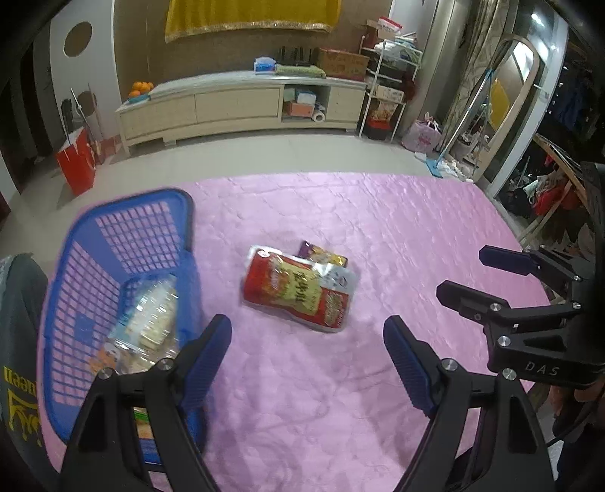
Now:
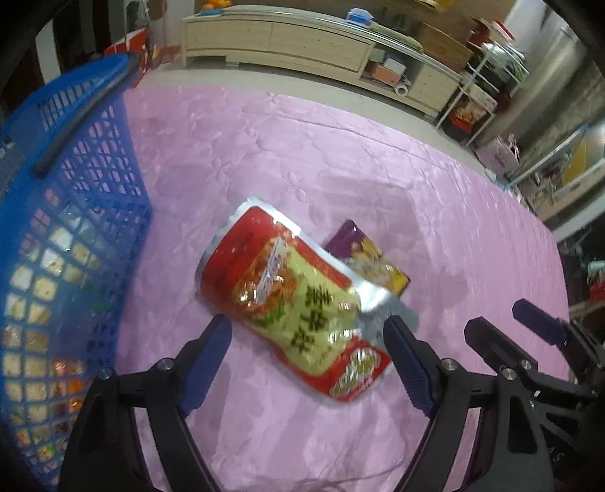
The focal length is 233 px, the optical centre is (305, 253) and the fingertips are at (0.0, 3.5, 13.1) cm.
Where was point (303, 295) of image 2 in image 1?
[293, 277]
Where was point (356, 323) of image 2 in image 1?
[321, 282]
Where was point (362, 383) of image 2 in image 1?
[339, 312]
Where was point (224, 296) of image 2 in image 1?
[258, 295]
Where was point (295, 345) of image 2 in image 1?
[298, 301]
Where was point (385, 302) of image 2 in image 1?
[331, 269]
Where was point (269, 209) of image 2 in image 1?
[264, 248]
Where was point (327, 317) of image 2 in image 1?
[307, 283]
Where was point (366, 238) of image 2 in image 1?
[315, 247]
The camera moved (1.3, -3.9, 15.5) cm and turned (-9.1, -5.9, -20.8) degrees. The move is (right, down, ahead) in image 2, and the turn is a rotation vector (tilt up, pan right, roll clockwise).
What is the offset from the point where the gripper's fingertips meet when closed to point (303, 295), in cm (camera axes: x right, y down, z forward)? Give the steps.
Same point in image 1: (293, 277)
Lens distortion: small
Without the rotation = (293, 277) rotated by (9.1, 5.9, 20.8) degrees = (315, 239)
Parallax in y = 239 - 295 = -56 px
Pixels from centre = 239 - 253 = -14 px
Depth = (focal length · move down - pixels from centre · move ahead) / parallax = (233 · (-3.9) - (-14) · 15.5) / (-56) = (-908.7 - (-217)) / (-56) = -691.7 / (-56) = 12.4 cm
Right of the camera = (x - centre x) · depth / focal length = (303 - 305) · 12.4 / 233 = -0.1 cm
Down from the camera = (y - centre y) · depth / focal length = (295 - 253) · 12.4 / 233 = 2.2 cm
From the fingertips = (right, down, depth) - fingertips = (-0.1, 2.2, 12.4) - (0.0, 3.5, 13.1) = (-0.1, -1.3, -0.7) cm
Between the fingers? maybe
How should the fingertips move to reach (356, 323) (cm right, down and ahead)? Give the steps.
Same point in image 1: (321, 282)
Lens distortion: small
Without the rotation = (321, 282) rotated by (9.1, 5.9, 20.8) degrees = (340, 254)
Parallax in y = 254 - 323 = -69 px
Pixels from centre = 254 - 253 = 1 px
Depth = (focal length · move down - pixels from centre · move ahead) / parallax = (233 · (-3.9) - 1 · 15.5) / (-69) = (-908.7 - 15.5) / (-69) = -924.2 / (-69) = 13.4 cm
Right of the camera ≈ 3.0 cm
Down from the camera ≈ 4.2 cm
From the fingertips = (right, down, depth) - fingertips = (3.0, 4.2, 13.4) - (0.0, 3.5, 13.1) = (3.0, 0.7, 0.3) cm
Between the fingers? maybe
